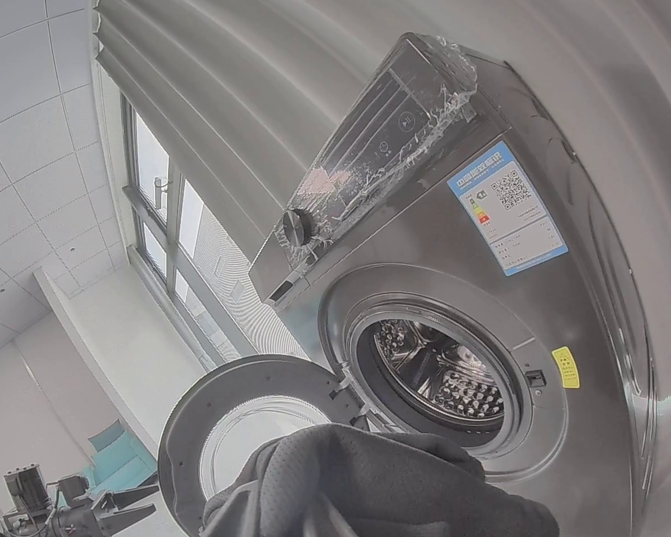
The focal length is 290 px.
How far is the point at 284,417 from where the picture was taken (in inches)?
20.02

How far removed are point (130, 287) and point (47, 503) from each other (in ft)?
13.94

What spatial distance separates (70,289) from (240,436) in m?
4.29

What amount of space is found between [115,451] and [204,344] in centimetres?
191.1

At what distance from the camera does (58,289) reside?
2.63 meters

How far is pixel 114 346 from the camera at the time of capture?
312.1 cm

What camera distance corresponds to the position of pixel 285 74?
2.729 ft

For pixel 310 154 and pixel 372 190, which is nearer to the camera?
pixel 372 190

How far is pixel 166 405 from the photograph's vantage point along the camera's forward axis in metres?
3.16

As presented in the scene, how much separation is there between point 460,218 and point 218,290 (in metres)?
2.77

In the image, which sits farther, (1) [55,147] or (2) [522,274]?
(1) [55,147]

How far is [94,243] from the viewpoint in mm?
2902

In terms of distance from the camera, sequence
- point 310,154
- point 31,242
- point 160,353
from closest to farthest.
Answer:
point 310,154 < point 31,242 < point 160,353

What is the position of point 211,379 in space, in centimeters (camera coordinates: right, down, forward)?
(-23.1, 20.5, 48.9)

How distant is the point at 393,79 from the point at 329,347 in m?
0.49

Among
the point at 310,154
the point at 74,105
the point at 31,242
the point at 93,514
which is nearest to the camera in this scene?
the point at 93,514

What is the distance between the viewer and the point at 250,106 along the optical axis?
3.153 ft

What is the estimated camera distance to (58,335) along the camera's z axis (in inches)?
112.79

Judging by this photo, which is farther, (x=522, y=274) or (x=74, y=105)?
(x=74, y=105)

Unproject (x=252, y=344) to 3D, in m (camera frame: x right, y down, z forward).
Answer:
(-0.825, 0.759, 2.797)

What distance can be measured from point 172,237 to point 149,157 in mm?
822

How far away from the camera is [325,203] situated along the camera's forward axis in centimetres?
40.0

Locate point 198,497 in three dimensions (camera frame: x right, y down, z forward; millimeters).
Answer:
(-246, 423, 395)
